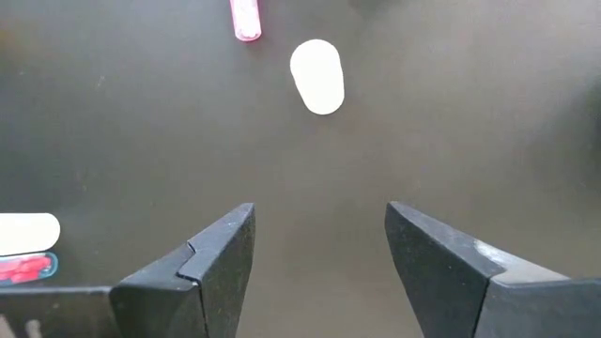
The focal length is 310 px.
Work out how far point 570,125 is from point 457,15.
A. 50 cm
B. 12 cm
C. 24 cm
B.

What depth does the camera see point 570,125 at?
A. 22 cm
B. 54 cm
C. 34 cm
A.

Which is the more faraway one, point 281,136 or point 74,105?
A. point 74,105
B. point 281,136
A.

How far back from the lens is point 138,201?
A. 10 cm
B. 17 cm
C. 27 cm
C.

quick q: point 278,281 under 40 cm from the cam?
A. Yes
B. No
A.

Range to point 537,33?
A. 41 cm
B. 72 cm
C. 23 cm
C.

